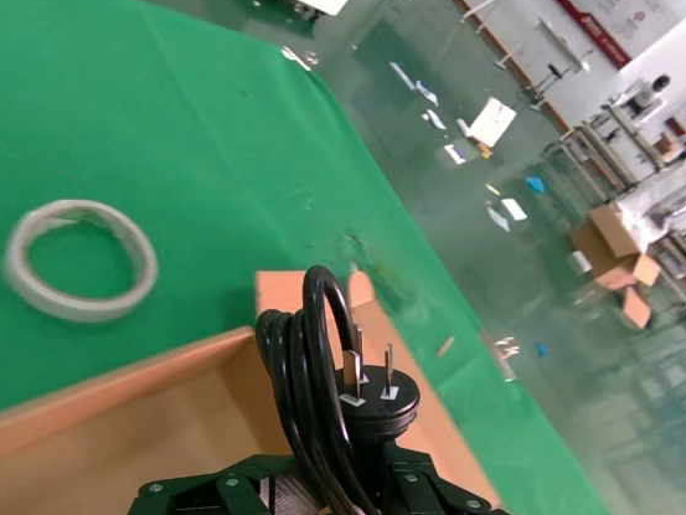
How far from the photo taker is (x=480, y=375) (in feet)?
1.903

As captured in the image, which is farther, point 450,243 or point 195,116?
point 450,243

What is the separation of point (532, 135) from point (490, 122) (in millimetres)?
2156

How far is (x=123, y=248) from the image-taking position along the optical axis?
0.353m

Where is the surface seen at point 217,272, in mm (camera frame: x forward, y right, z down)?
(401, -104, 12)

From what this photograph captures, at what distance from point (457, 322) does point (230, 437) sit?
36.6cm

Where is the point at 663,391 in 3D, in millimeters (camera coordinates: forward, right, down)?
(3609, 2391, 1001)

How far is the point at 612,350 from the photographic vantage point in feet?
10.937

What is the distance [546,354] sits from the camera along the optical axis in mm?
2634

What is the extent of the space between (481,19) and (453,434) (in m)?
7.065

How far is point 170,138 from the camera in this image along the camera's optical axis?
1.497 feet

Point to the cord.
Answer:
[318,382]

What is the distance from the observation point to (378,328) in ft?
1.633

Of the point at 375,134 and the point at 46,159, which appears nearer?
the point at 46,159

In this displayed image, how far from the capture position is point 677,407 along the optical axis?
11.894ft

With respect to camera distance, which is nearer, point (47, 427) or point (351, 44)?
point (47, 427)

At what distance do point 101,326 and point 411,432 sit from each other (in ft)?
0.905

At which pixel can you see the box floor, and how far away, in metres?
[98,444], 0.267 metres

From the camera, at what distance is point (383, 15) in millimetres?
4272
